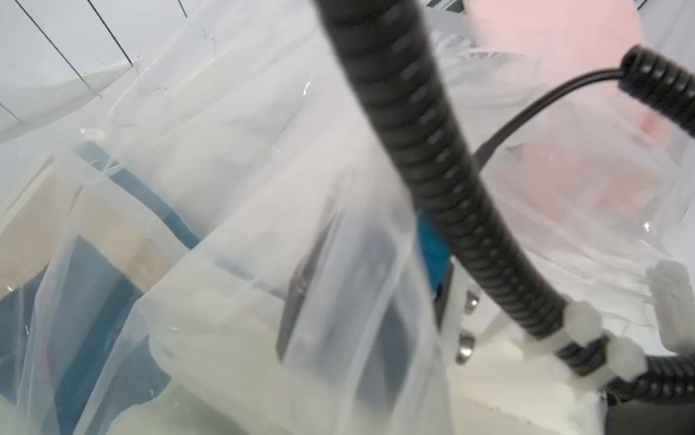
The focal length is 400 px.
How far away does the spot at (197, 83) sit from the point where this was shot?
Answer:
roughly 45.6 centimetres
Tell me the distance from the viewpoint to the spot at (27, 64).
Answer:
roughly 44.3 centimetres
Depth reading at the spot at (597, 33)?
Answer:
roughly 43.4 centimetres
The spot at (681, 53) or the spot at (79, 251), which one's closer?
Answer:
the spot at (79, 251)
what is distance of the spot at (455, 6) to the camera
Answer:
roughly 47.5 centimetres
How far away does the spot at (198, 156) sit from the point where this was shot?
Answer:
roughly 41.9 centimetres
